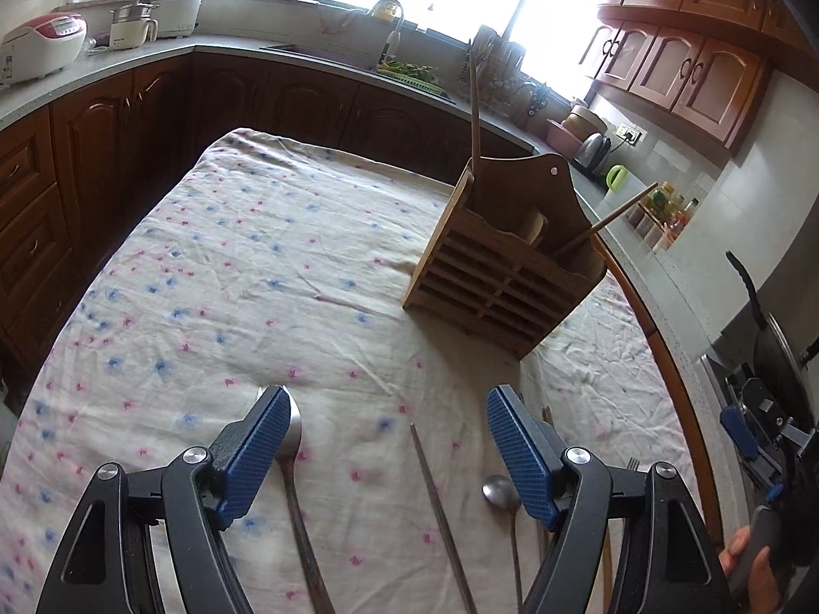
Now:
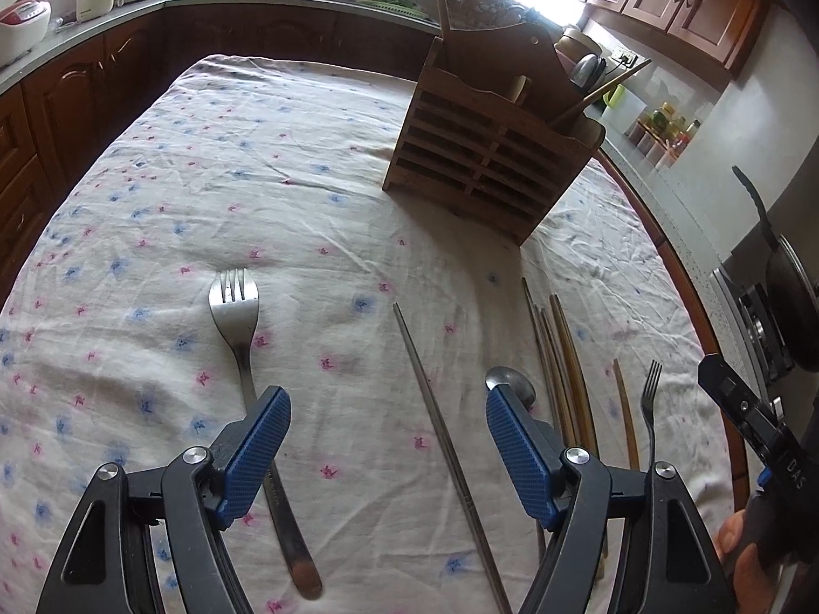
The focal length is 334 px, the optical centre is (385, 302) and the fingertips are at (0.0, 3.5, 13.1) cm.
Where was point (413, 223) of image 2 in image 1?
[429, 345]
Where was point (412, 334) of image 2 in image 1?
[425, 451]
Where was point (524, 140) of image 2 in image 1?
[535, 277]
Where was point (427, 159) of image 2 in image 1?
[446, 287]
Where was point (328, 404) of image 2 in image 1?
[356, 509]
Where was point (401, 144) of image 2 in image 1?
[425, 271]
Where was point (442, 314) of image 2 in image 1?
[450, 432]
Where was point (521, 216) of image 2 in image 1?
[523, 337]
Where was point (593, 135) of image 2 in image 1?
[597, 268]
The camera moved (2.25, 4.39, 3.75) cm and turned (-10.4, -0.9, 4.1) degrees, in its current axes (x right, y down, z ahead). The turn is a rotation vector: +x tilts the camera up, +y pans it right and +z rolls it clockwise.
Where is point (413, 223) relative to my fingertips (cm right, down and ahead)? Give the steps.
Same point in image 1: (429, 345)
Lens distortion: small
Without the rotation = (429, 345) rotated by (10.4, 0.9, -4.1) degrees = (435, 281)
Shift in y = 281 - 223 = 58 px
Pixels from centre = 281 - 302 = -21 px
Depth = (focal length * move down - pixels from centre * move ahead) / shift = (334 * 4.39 - (-21) * 3.75) / 58 = (1466.26 - (-78.75)) / 58 = 1545.01 / 58 = 26.6 cm
Right of the camera ~ 2.3 cm
Down from the camera ~ -6.5 cm
Offset = (right, down, depth) - fingertips = (2.3, -6.5, 26.6) - (0.0, 3.5, 13.1) = (2.3, -10.0, 13.5) cm
If I closed now, would that point be between the fingertips? no
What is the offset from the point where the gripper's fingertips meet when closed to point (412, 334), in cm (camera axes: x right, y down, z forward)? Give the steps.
Same point in image 1: (425, 451)
Lens distortion: too large to triangulate
Estimated depth ~ 20.2 cm
Right of the camera = (x - centre x) * depth / focal length = (412 - 385) * 20.2 / 334 = 1.6 cm
Down from the camera = (y - centre y) * depth / focal length = (334 - 302) * 20.2 / 334 = 1.9 cm
Offset = (right, down, depth) - fingertips = (1.6, 1.9, 20.2) - (0.0, 3.5, 13.1) = (1.6, -1.6, 7.1) cm
If I closed now, would that point be between the fingertips? no
